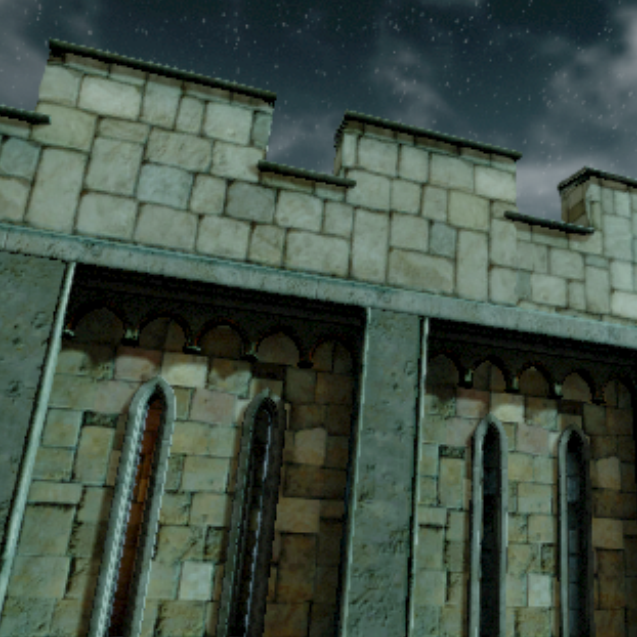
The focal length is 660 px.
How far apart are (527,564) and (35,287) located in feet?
16.8

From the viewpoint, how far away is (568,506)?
6602 millimetres

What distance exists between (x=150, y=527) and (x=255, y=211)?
2.99 meters

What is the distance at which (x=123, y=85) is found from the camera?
6709mm

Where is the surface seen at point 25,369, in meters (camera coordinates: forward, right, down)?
(5.75, -2.29, 0.42)

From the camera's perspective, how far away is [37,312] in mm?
5902

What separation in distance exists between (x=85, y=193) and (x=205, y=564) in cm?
343

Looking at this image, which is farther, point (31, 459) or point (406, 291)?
point (406, 291)

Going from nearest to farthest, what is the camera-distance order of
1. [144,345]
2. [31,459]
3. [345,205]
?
[31,459]
[144,345]
[345,205]

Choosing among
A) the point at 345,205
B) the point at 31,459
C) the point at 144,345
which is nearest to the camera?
the point at 31,459

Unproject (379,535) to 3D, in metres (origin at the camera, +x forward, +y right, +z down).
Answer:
(5.76, 0.58, 1.93)

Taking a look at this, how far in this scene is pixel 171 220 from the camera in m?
6.38

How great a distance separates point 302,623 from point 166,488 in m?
1.65

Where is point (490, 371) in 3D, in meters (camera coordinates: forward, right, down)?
(6.68, 1.83, 0.56)

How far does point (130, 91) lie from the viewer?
6.70 metres

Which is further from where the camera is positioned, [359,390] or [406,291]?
[406,291]

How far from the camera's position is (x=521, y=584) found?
6059mm

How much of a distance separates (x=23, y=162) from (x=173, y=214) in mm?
1295

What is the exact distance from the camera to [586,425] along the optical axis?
667 centimetres

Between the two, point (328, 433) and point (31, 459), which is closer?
point (31, 459)

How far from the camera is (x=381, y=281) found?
6543 mm

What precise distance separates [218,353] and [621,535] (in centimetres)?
449

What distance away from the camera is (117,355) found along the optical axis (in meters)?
6.15
